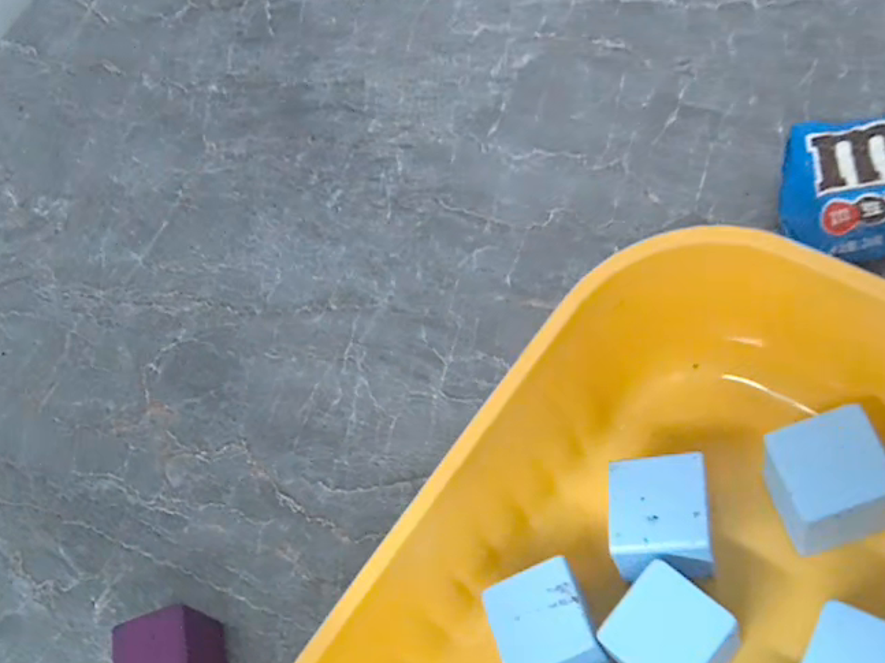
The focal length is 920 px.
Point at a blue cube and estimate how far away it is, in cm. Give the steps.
Position in the image: (657, 490)
Edge pixels: (652, 457), (662, 559)
Apparent size = √((662 - 652)² + (559 - 457)²) = 102 px
Actual size ≈ 3.0 cm
Distance from the camera = focal length × actual size / apparent size = 920 × 3.0 / 102 = 27.1 cm
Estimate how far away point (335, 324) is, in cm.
39.0
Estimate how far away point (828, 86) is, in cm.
36.1
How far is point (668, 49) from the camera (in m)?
0.392
